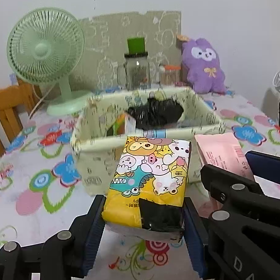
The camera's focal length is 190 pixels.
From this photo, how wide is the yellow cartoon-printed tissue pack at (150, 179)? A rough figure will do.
roughly 4 centimetres
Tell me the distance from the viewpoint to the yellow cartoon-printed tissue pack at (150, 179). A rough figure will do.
roughly 12 centimetres
